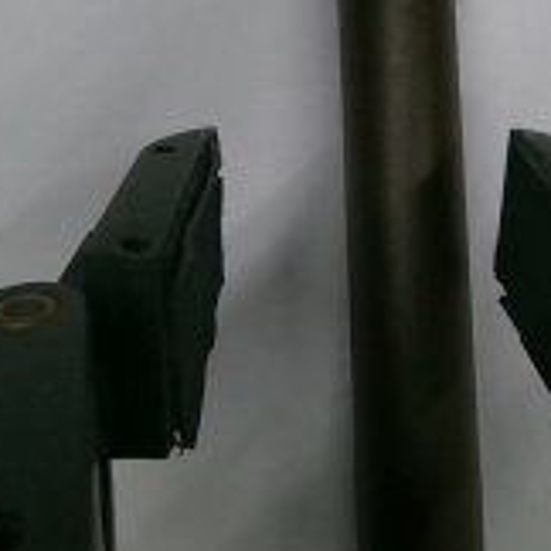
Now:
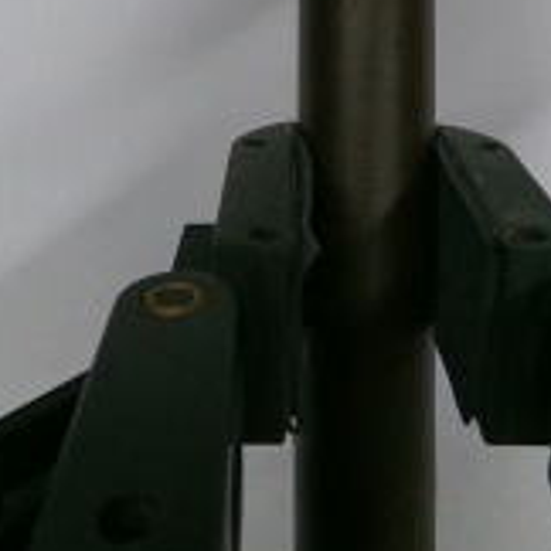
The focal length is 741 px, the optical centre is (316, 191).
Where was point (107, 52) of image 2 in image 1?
out of view
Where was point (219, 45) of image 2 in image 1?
out of view
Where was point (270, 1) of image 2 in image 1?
out of view
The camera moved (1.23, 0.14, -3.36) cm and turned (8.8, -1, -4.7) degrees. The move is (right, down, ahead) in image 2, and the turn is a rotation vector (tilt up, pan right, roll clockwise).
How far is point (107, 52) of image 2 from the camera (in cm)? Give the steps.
Match in image 1: out of view, so can't triangulate
Depth ≈ 17.1 cm
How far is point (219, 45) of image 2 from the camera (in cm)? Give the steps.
Match in image 1: out of view, so can't triangulate
Depth ≈ 17.1 cm
